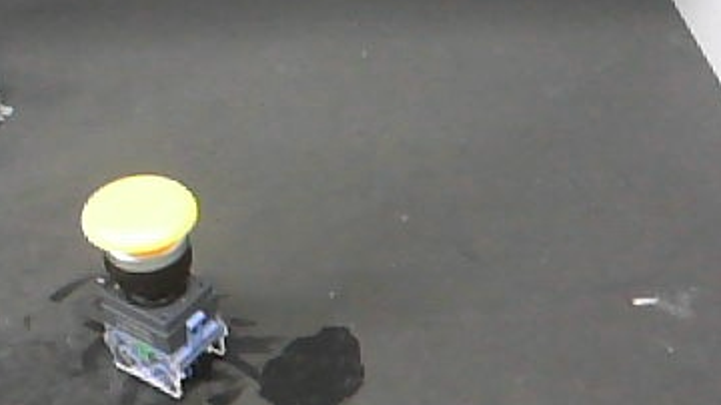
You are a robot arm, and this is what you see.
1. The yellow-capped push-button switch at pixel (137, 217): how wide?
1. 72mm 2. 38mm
2. 38mm
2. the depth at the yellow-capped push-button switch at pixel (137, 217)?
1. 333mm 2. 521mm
1. 333mm
